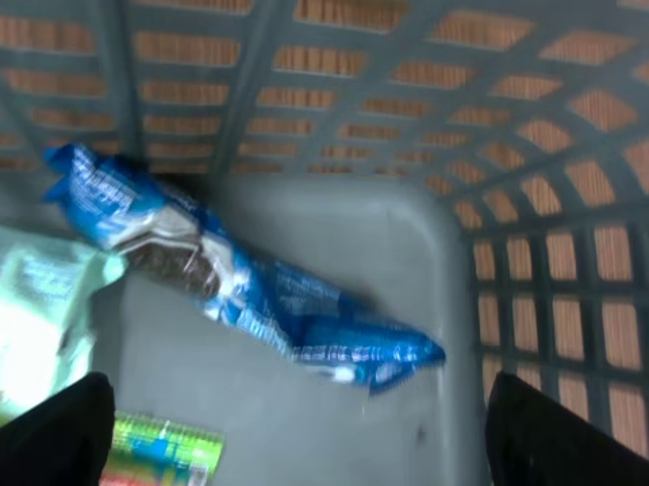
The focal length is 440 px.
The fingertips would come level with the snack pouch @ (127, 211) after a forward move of 9.1 centimetres.
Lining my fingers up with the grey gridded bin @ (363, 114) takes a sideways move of 2.6 centimetres right.
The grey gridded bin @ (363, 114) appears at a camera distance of 15.9 centimetres.
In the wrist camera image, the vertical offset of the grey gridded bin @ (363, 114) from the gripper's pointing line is 4.5 centimetres up.
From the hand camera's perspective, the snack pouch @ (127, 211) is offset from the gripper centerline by 0.7 centimetres up.
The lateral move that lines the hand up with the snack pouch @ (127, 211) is 6.5 centimetres left.
